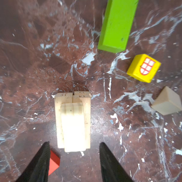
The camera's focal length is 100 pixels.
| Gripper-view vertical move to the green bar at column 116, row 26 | Up. |
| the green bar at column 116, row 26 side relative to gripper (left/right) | Right. |
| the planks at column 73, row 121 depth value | 132 mm. |
